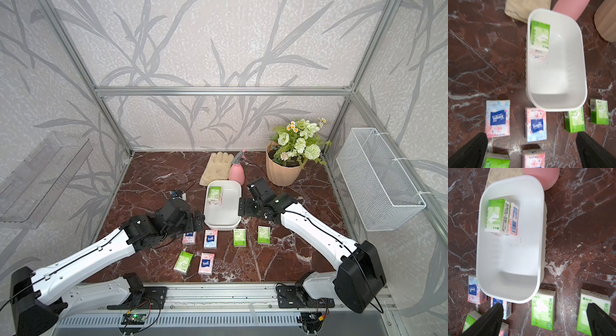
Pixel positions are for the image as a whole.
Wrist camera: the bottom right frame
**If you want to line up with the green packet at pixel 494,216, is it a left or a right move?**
Left.

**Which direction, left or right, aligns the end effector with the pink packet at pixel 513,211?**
Left.

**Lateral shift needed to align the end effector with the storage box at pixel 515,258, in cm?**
8.5 cm left.

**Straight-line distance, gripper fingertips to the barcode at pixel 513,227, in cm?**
Approximately 20.7 cm.

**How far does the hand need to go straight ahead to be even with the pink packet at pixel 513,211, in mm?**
Approximately 199 mm.

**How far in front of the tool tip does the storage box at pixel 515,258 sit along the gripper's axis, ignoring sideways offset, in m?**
Approximately 0.169 m.

